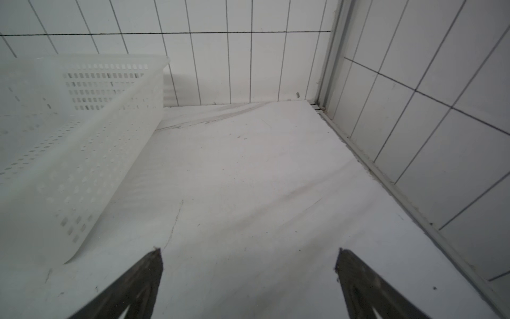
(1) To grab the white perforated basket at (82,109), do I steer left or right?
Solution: Left.
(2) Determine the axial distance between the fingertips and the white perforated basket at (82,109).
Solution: 294mm.
